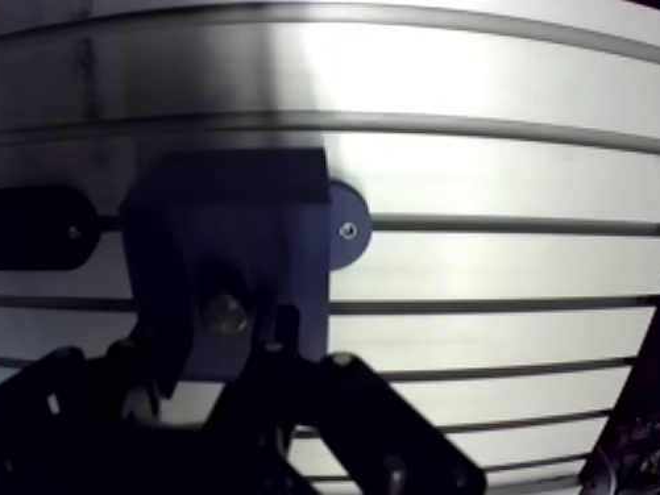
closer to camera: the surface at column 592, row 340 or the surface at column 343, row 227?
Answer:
Looking at the surface at column 592, row 340 and the surface at column 343, row 227, what sits nearer the lens is the surface at column 343, row 227.
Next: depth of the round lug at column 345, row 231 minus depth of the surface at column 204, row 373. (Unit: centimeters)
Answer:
Along the depth axis, the round lug at column 345, row 231 lies beyond the surface at column 204, row 373 by 4.6 cm.
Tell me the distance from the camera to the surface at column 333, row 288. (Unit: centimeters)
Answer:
From the viewpoint of this photo, the surface at column 333, row 288 is 26.4 cm away.
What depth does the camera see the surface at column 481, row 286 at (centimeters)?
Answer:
The surface at column 481, row 286 appears at a camera distance of 26.6 cm.
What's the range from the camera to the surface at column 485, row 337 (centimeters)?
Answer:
The surface at column 485, row 337 is at a depth of 28.3 cm.
